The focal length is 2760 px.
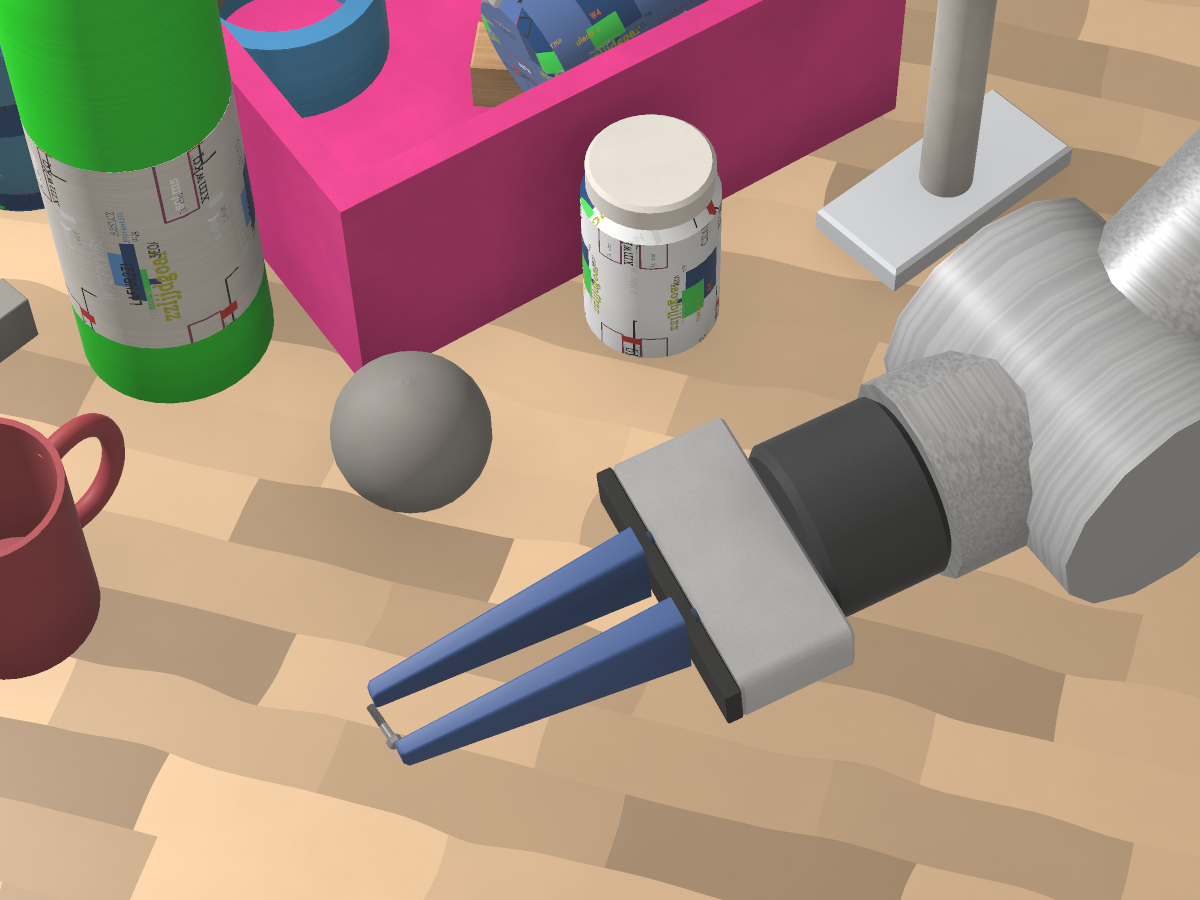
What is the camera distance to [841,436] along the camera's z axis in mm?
931

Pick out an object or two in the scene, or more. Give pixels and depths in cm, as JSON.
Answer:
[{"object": "jar", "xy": [651, 236], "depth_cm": 118.2}, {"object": "ball", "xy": [411, 431], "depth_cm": 115.3}]

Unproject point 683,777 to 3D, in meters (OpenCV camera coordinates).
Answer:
(0.034, 0.133, 1.126)

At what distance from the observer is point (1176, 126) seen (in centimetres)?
133.1

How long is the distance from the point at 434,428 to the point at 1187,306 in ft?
1.155

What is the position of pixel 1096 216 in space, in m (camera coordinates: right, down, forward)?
(0.175, -0.082, 0.976)

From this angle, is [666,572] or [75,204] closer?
[666,572]

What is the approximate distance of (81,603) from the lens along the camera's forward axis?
45.44 inches

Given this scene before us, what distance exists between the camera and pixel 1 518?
1185 mm

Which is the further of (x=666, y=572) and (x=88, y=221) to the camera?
(x=88, y=221)

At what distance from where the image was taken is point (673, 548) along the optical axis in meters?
0.936

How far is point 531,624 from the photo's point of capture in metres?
0.935

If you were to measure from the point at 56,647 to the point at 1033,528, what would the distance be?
1.433ft

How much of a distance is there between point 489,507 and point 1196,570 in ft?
1.001

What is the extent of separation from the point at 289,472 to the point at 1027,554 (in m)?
0.324

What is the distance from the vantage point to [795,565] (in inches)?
36.54

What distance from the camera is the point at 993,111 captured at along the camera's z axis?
131.9 centimetres

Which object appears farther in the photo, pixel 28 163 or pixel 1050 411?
pixel 28 163
